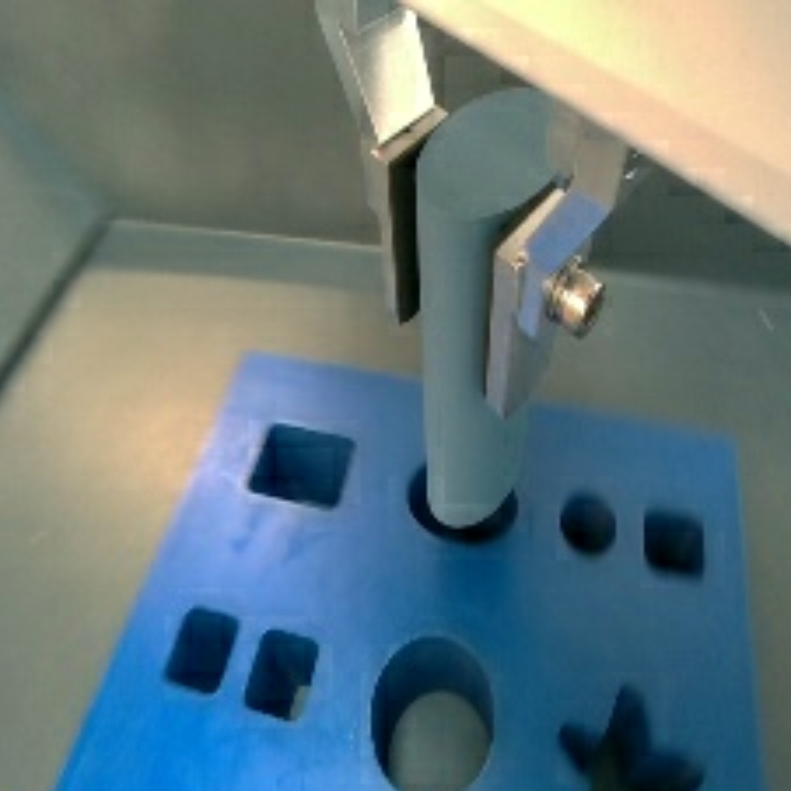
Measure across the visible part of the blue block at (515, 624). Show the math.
Physical span ~ 23.0 cm
Opposite edges: (127, 624), (747, 624)
Span in pixels = 747 - 127 = 620 px
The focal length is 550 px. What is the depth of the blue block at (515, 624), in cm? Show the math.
Depth = focal length * physical span / span in pixels = 550 * 23.0 / 620 = 20.4 cm
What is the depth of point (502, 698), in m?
0.188
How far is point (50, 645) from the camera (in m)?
0.258
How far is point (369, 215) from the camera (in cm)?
36.4
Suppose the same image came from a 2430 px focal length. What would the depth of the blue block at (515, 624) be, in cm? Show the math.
Depth = focal length * physical span / span in pixels = 2430 * 23.0 / 620 = 90.1 cm
